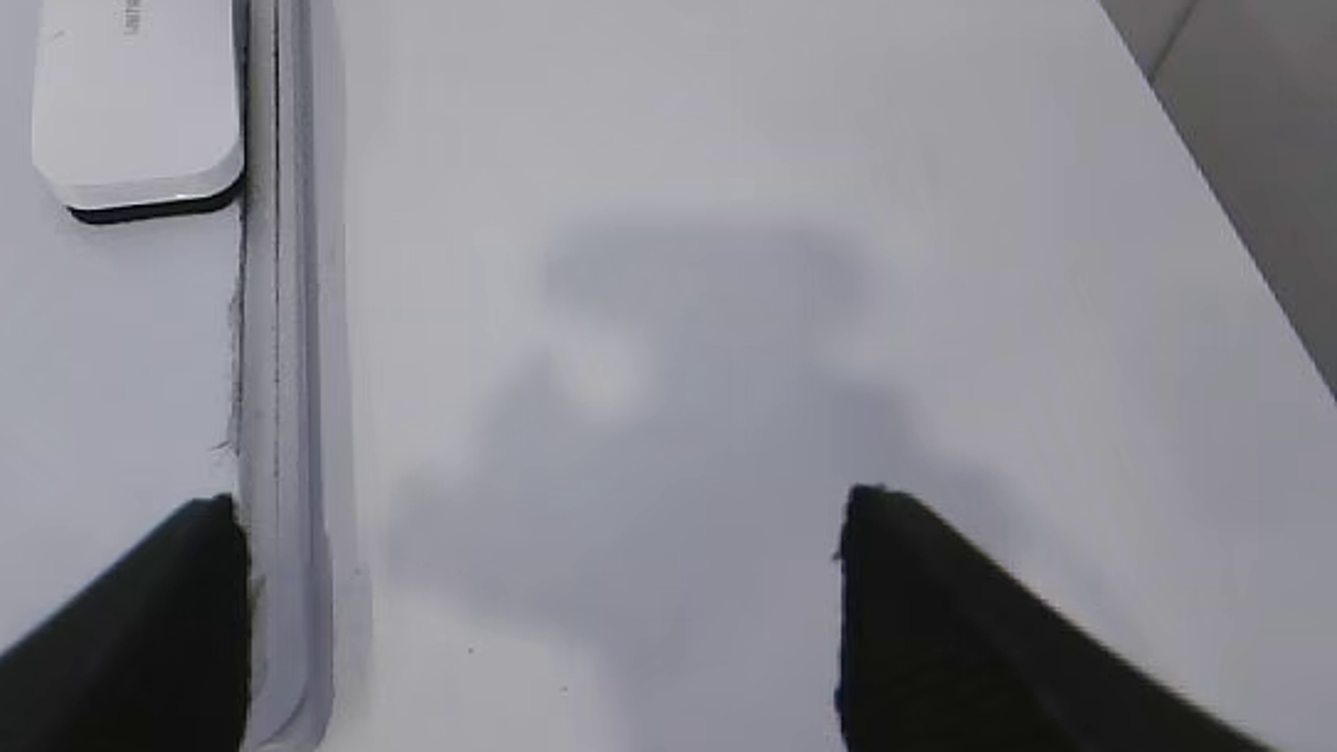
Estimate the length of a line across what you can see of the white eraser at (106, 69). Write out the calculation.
Physical size ≈ 6.2 cm
Endpoints: (35, 72), (235, 66)
Size in pixels = sqrt((235 - 35)^2 + (72 - 66)^2) = 200 px
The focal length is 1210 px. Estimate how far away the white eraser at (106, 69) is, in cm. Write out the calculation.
Distance from the camera = focal length * physical size / size in pixels = 1210 * 6.2 / 200 = 37.5 cm
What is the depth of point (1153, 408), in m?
0.357
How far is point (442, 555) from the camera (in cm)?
32.5
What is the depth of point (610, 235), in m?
0.390
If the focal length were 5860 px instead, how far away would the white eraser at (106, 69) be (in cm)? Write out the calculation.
Distance from the camera = focal length * physical size / size in pixels = 5860 * 6.2 / 200 = 181.7 cm
